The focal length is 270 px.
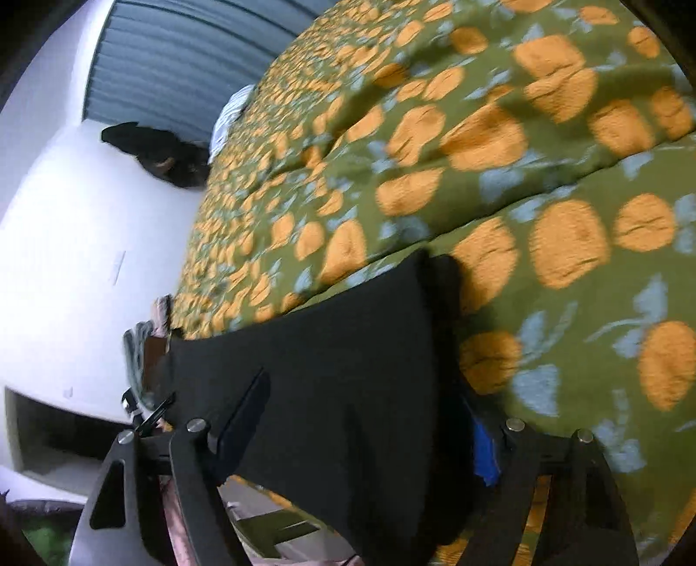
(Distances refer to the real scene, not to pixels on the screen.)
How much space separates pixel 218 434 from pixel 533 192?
0.159 metres

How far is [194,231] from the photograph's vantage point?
2.990ft

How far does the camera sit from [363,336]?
13.3 cm

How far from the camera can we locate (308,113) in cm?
29.8

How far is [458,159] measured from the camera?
122mm

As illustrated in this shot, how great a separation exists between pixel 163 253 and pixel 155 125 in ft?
4.856

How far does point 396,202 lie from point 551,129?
101 millimetres

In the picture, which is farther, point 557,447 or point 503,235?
point 503,235

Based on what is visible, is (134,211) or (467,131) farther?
(134,211)

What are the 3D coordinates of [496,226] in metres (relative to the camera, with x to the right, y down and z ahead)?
(0.065, -0.033, 0.105)

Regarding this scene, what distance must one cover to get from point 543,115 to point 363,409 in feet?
0.580

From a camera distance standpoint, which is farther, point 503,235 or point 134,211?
point 134,211

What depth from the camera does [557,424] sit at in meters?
0.064

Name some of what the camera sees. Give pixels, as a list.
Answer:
- pants (330, 370)

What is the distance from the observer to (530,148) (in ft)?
0.312

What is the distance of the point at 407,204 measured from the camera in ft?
0.468

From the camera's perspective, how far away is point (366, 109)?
221 mm

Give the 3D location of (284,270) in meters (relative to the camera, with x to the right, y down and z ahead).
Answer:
(-0.062, -0.027, 0.244)
